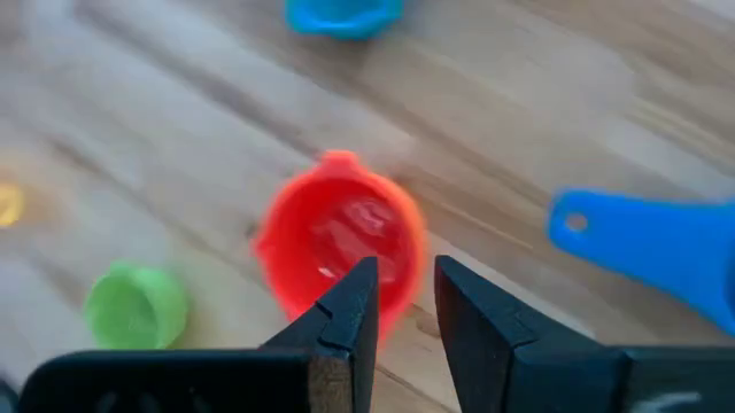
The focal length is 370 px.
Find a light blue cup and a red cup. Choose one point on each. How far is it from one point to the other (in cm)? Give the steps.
Light blue cup: pixel (348, 26), depth ≈ 19.3 cm
Red cup: pixel (342, 218), depth ≈ 20.9 cm
Difference in the image plane ≈ 10.0 cm
Depth difference = 20.9 - 19.3 = 1.6 cm
Total distance = sqrt(difference in the image plane^2 + depth difference^2) = sqrt(10.0^2 + 1.6^2) = 10.1 cm
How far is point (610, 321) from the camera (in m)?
0.205
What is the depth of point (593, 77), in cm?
19.6
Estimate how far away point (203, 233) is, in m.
0.267
